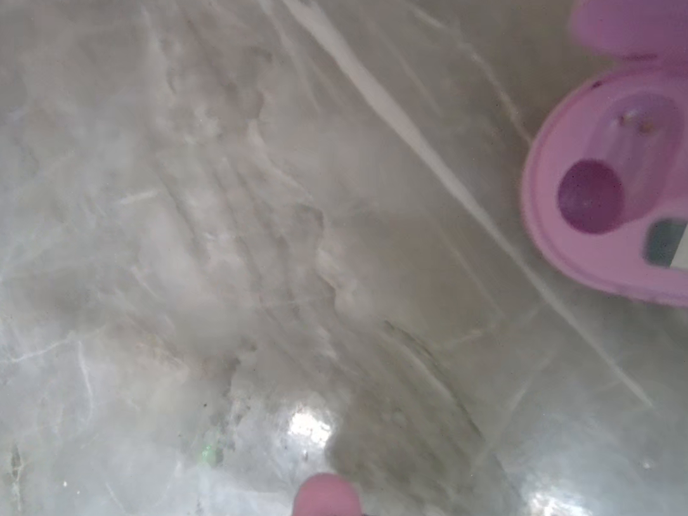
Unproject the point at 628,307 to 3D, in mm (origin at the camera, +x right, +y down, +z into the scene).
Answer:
(64, 11, 102)

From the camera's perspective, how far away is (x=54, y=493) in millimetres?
137

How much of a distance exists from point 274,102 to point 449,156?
4.7 cm

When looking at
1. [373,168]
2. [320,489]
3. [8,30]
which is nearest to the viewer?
[320,489]

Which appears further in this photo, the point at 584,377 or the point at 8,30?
the point at 8,30

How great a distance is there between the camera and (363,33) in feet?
0.366

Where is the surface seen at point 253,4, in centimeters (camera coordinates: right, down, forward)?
(-2.4, -6.1, 11.7)

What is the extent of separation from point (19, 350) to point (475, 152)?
154 mm

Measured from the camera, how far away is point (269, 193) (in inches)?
4.63

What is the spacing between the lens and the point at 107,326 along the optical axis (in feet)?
0.424

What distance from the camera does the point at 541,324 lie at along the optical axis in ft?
0.345

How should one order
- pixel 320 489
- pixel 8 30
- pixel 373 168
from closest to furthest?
pixel 320 489 < pixel 373 168 < pixel 8 30

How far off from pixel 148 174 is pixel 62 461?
0.318 ft

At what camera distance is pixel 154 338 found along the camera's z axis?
0.126 meters

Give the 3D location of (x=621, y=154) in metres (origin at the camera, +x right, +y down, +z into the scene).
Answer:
(0.055, -0.019, 0.092)

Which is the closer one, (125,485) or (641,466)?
(641,466)

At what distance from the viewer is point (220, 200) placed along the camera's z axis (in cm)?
12.0

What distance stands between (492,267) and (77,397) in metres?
0.133

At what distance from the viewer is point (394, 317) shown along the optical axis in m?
0.112

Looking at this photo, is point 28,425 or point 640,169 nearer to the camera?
point 640,169

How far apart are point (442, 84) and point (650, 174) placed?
0.047 meters

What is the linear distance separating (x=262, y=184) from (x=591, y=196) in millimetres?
77

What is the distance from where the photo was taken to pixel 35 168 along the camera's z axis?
5.22 inches
